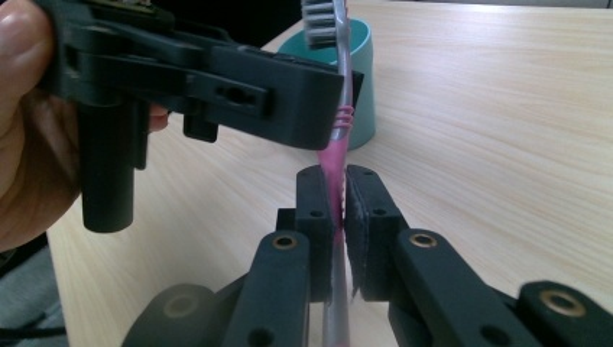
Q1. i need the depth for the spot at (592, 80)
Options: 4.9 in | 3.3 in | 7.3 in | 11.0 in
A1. 11.0 in

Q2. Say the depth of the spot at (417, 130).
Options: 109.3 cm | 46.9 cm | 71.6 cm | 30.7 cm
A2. 30.7 cm

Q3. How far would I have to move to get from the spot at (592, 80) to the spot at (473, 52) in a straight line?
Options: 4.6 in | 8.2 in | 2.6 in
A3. 4.6 in

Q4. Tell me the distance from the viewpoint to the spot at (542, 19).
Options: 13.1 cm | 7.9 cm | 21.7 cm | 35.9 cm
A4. 35.9 cm

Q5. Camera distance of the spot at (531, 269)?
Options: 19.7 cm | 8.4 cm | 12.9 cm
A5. 19.7 cm

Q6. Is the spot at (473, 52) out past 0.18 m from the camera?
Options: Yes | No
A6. Yes

